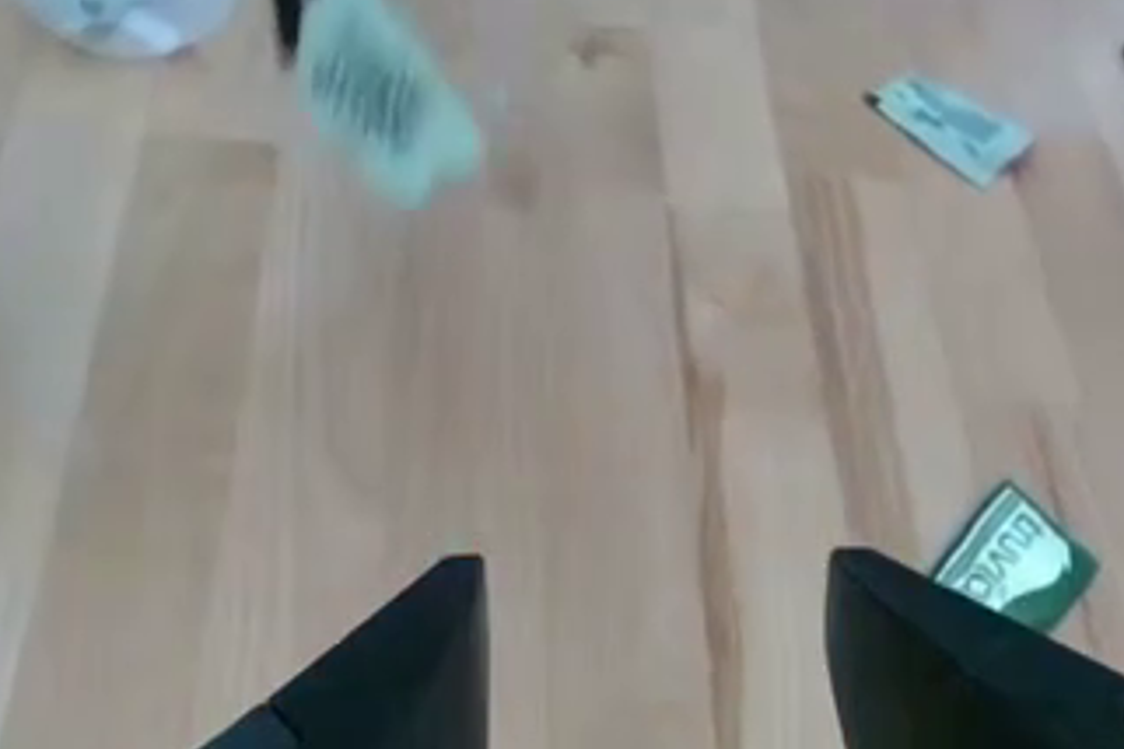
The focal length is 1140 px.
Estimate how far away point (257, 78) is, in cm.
42.3
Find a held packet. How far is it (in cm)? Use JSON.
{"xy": [379, 82], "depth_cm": 28.4}
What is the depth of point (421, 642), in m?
0.084
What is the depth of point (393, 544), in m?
0.327
